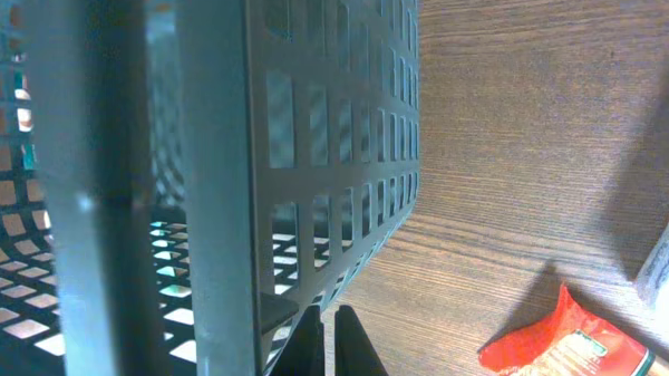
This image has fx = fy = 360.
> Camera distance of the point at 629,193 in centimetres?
25.0 centimetres
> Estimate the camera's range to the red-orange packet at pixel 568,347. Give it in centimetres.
24.9 centimetres
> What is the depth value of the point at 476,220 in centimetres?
30.0 centimetres
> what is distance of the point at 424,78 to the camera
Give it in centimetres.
30.9 centimetres
